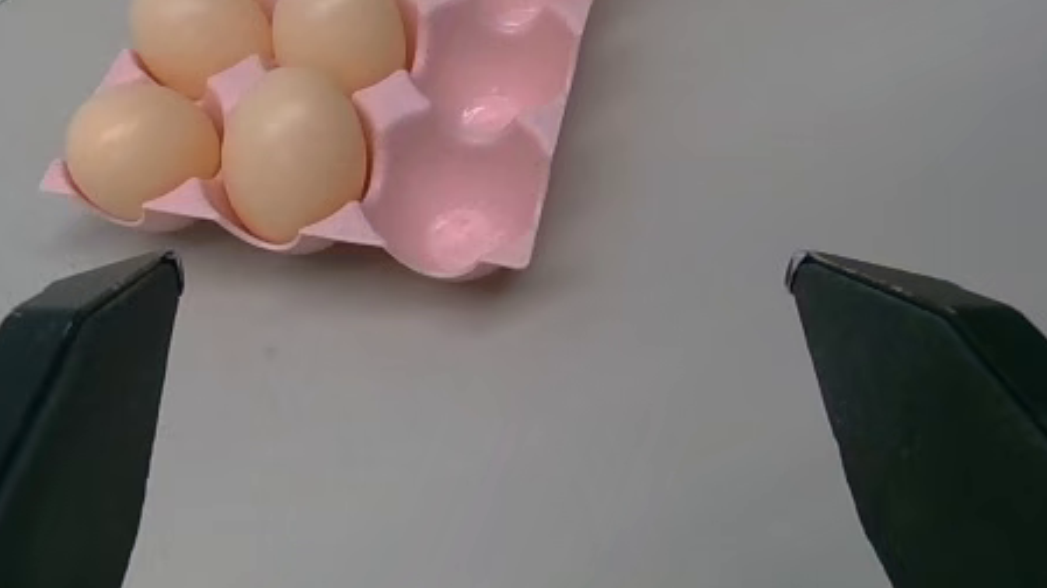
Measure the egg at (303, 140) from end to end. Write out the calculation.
Real size ≈ 3.9 cm
Edge pixels: (227, 188), (354, 110)
Size in pixels = √((354 − 227)² + (188 − 110)²) = 149 px
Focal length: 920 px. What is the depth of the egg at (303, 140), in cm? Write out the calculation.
Depth = focal length × real size ÷ size in pixels = 920 × 3.9 ÷ 149 = 24.1 cm
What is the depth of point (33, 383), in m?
0.068
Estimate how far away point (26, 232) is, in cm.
27.8
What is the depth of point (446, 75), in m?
0.261
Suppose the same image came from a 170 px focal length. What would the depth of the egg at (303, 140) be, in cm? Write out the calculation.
Depth = focal length × real size ÷ size in pixels = 170 × 3.9 ÷ 149 = 4.4 cm
